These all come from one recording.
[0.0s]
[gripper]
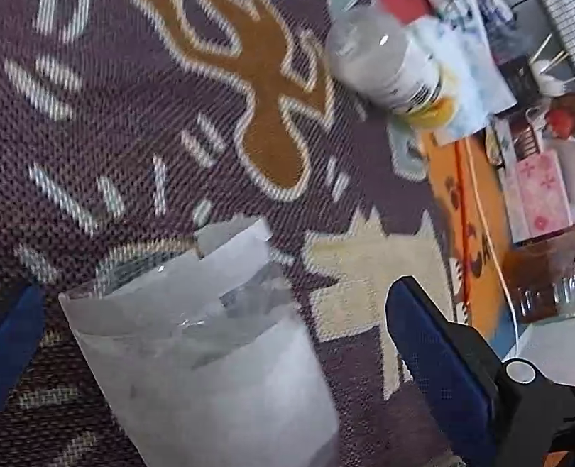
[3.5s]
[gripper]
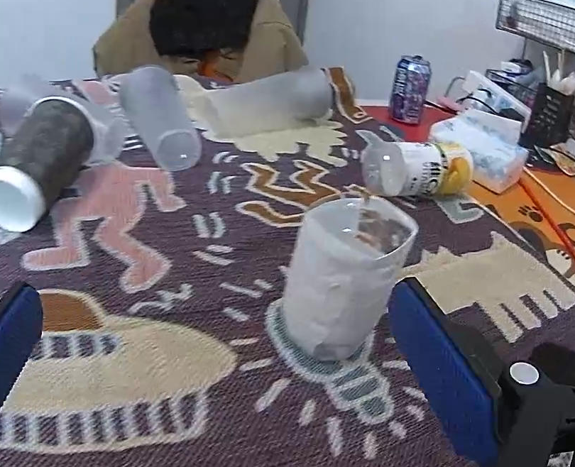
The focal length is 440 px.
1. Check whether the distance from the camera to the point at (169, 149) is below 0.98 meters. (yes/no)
yes
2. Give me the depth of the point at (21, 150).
~0.332 meters
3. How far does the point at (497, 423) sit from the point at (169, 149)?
~0.446 meters
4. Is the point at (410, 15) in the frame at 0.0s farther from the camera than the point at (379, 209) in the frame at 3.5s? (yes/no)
yes
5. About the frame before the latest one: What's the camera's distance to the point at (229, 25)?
~0.234 meters
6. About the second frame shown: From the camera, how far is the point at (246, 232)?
~0.410 meters
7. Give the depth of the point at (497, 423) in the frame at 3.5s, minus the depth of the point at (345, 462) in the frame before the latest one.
-0.169 meters
